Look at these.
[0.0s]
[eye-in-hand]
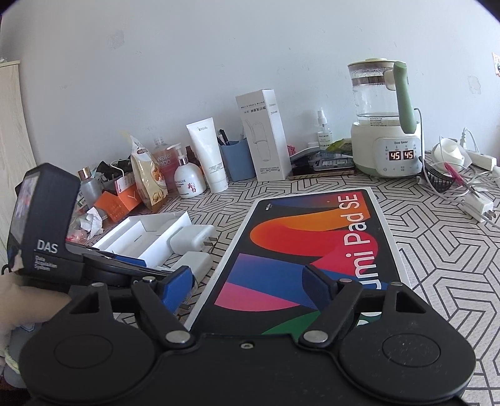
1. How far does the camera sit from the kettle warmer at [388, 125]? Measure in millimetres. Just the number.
359
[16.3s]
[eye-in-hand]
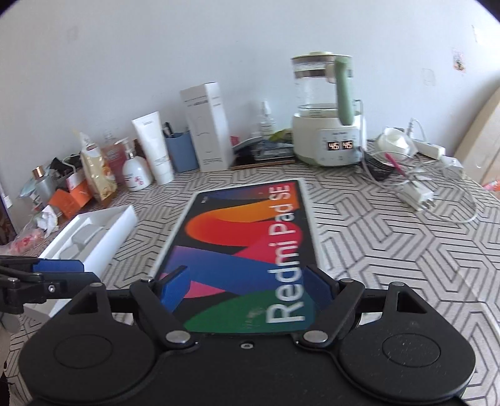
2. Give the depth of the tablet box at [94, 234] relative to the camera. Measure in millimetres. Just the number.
367
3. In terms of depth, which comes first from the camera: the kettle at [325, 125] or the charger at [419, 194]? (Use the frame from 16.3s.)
charger
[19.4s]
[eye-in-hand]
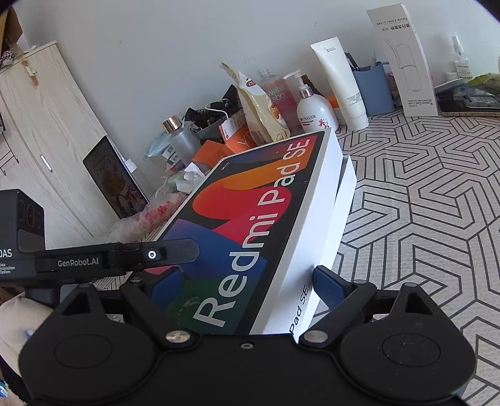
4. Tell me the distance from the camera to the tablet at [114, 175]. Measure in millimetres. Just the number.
559
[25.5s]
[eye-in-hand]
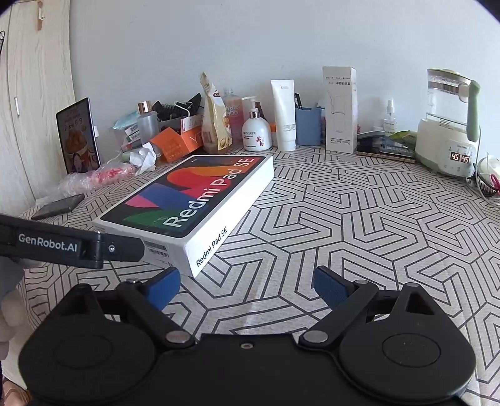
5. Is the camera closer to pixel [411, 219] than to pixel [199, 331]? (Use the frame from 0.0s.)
No
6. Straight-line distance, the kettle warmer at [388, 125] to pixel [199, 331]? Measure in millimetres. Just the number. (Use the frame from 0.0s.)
450
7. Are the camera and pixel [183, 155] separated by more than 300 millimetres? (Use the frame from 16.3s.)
Yes
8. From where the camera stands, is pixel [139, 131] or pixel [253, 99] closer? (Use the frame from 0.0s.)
pixel [253, 99]
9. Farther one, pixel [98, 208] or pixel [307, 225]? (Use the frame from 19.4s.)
pixel [98, 208]
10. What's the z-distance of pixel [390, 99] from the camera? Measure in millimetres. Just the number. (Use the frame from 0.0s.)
337
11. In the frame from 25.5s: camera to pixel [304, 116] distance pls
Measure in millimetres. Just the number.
565
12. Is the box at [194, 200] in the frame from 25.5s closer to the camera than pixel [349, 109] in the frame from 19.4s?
Yes
